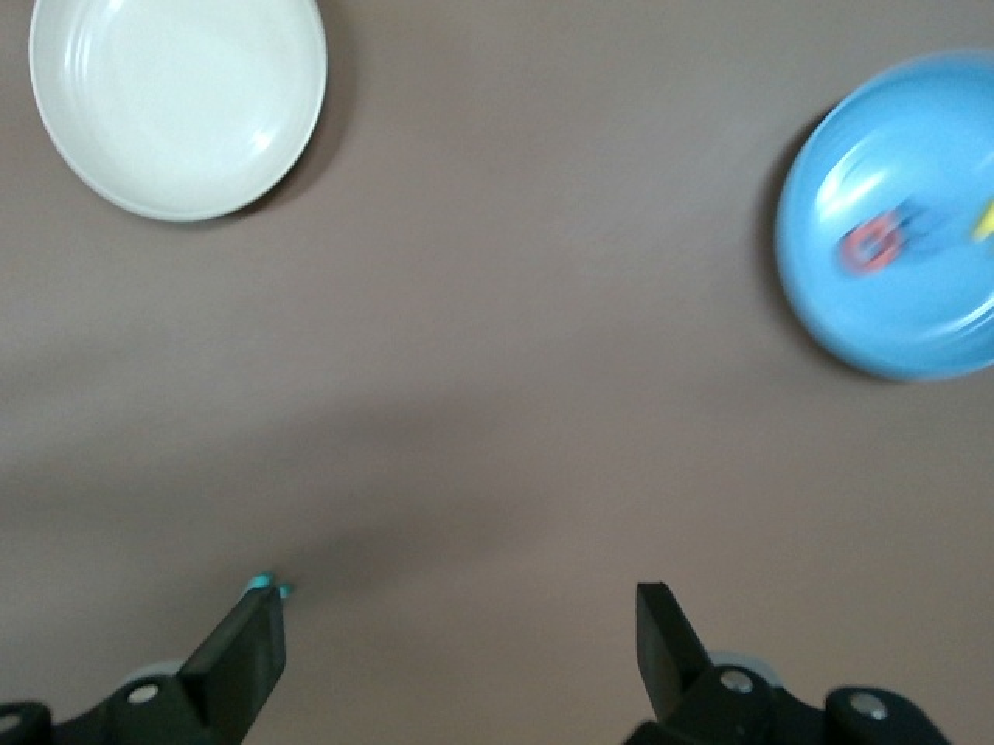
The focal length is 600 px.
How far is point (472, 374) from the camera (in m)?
0.430
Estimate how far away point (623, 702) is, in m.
0.453
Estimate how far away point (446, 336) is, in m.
0.428
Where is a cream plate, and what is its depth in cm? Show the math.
Pixel: (180, 104)
Edge pixels: (39, 110), (319, 110)
Apparent size = 319 - 39 = 280 px
Physical size: about 19.0 cm
Distance = focal length * physical size / apparent size = 600 * 19.0 / 280 = 40.7 cm
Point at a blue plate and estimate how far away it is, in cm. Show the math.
Pixel: (886, 218)
Edge pixels: (885, 72), (885, 376)
Apparent size = 376 - 72 = 304 px
Physical size: about 19.2 cm
Distance = focal length * physical size / apparent size = 600 * 19.2 / 304 = 37.9 cm
